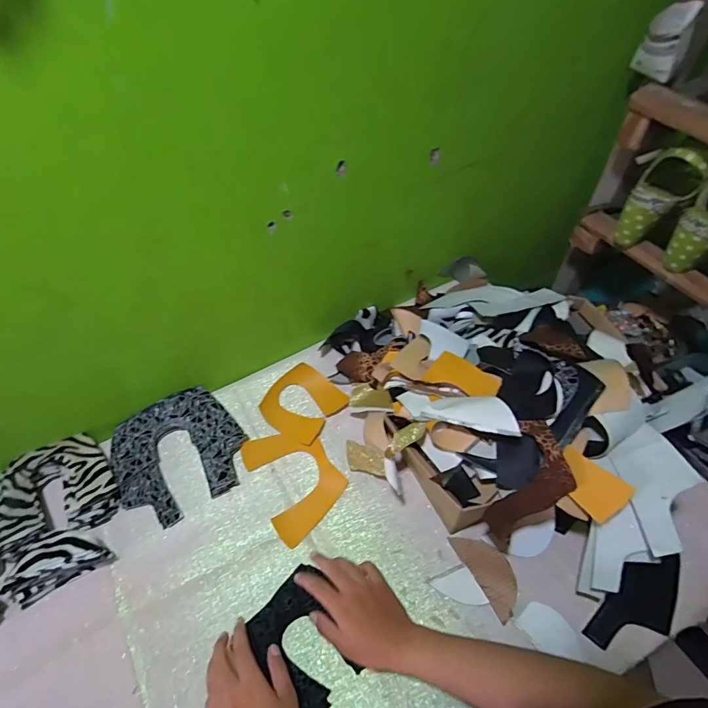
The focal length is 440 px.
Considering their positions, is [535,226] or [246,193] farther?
[535,226]

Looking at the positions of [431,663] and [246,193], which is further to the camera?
[246,193]

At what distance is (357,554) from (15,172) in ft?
1.886

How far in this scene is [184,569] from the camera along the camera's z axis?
561 millimetres

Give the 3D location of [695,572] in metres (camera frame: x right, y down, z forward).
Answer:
(0.422, 0.275, 0.551)

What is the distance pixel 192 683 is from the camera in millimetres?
480

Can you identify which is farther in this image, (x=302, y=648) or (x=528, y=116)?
(x=528, y=116)

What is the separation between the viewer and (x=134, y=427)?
66.2 cm

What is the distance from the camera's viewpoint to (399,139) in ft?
1.991

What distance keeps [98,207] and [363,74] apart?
33.5 cm

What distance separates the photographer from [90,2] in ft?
1.171

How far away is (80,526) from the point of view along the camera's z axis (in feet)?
1.913

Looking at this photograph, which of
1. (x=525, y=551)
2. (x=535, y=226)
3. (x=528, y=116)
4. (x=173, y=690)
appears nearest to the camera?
(x=173, y=690)

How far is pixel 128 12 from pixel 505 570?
0.703 m

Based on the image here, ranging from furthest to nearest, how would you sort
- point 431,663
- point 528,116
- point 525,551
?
1. point 528,116
2. point 525,551
3. point 431,663

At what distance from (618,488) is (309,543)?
37.7cm

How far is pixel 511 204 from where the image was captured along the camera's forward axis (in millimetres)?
863

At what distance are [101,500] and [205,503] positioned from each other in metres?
0.149

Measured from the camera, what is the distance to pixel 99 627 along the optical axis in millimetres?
522

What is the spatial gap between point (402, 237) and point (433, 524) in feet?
1.438

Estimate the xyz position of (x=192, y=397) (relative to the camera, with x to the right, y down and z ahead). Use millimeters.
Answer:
(-268, 73, 695)

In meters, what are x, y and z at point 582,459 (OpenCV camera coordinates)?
(0.247, 0.117, 0.485)

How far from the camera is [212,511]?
605mm
